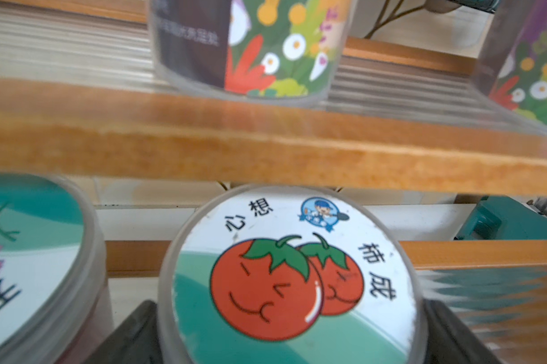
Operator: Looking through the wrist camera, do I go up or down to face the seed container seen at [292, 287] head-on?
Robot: Up
